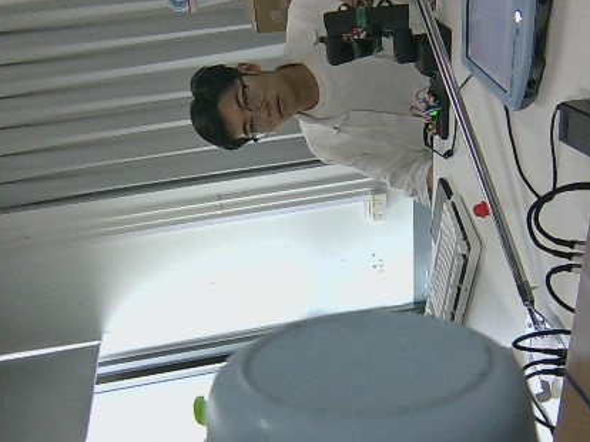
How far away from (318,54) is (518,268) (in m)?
0.805

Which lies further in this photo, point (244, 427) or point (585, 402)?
point (585, 402)

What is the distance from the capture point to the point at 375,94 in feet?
5.179

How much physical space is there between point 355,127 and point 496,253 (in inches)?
25.70

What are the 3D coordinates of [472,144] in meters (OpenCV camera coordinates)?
(0.271, -0.116, 1.017)

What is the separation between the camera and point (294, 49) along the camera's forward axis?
159.9 cm

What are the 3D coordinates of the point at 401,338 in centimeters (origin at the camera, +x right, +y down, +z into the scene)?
(1.9, 2.1, 11.8)

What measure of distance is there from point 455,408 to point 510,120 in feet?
2.971

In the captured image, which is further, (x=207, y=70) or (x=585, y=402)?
(x=207, y=70)

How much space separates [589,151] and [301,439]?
26.70 inches

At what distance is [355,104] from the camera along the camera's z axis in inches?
62.67

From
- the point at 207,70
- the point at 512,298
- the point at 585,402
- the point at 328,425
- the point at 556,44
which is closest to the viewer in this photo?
the point at 328,425

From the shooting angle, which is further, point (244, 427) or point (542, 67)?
point (542, 67)

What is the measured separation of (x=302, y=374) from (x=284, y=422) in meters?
0.012

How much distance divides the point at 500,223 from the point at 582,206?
0.238 meters

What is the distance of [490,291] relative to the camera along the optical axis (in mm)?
1111

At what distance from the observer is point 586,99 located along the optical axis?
738 mm

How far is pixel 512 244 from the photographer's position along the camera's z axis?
97.5 cm

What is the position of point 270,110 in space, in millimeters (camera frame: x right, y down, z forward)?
(-57, -255, 1556)

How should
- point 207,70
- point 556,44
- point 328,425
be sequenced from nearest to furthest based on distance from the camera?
point 328,425
point 556,44
point 207,70

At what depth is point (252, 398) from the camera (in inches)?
4.22

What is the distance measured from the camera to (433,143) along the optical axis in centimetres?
129.3

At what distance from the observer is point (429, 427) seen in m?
0.097
